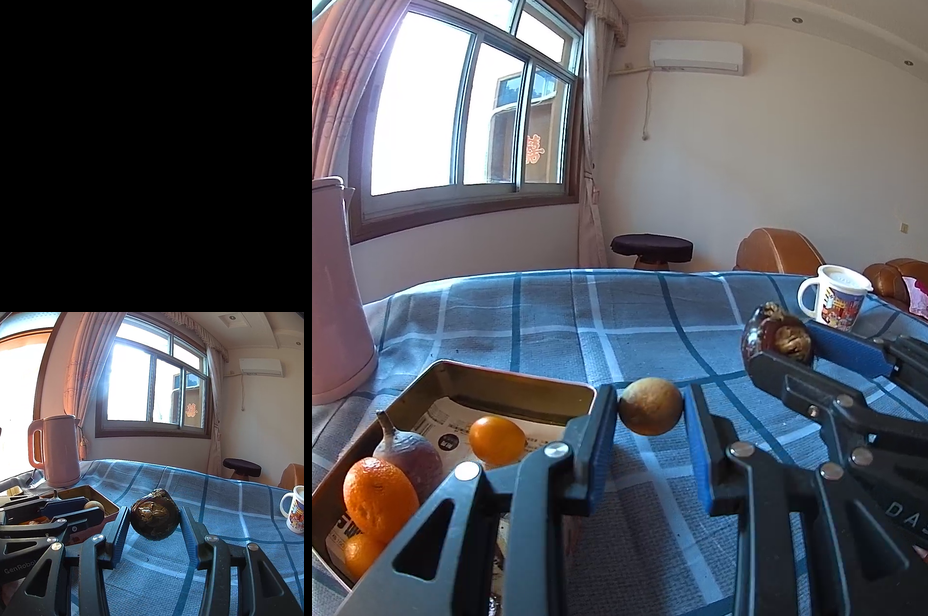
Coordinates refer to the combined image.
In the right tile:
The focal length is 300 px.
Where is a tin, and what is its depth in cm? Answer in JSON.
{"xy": [511, 376], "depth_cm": 21.1}
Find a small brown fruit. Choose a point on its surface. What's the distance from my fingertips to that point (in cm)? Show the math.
Where the fingertips would meet: at (648, 395), depth ≈ 13.1 cm
Small brown fruit: at (651, 406), depth ≈ 11.4 cm
Forward = object depth - fingertip depth = 11.4 - 13.1 = -1.7 cm
Right of the fingertips ≈ 0.1 cm
Down from the fingertips ≈ 0.0 cm
Distance = √(forward² + right² + down²) = √((-1.7)² + 0.1² + 0.0²) = 1.7 cm
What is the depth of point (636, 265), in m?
2.189
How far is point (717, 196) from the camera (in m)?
2.285
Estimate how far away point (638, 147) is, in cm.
225.0
